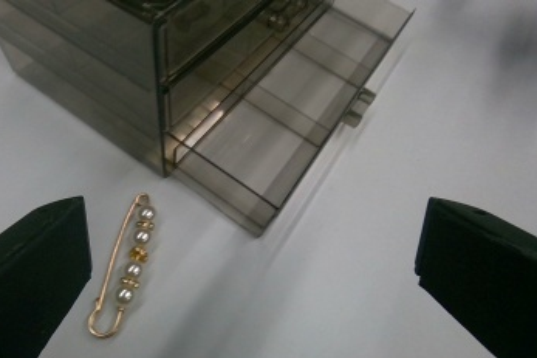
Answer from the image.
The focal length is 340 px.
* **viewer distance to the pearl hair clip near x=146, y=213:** 18.2 centimetres
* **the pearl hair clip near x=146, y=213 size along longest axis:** 7.4 centimetres
